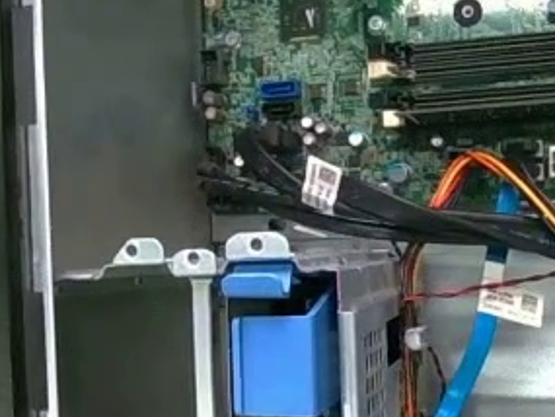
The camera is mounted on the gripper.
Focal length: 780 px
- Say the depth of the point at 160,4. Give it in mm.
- Roughly 324 mm from the viewpoint.
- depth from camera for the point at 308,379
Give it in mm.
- Looks like 196 mm.
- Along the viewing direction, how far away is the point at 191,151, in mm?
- 343 mm, roughly.
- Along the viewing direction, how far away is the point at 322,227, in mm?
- Estimated at 283 mm.
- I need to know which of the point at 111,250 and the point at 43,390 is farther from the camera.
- I'd go with the point at 111,250.
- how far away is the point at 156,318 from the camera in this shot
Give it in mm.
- It's about 312 mm away.
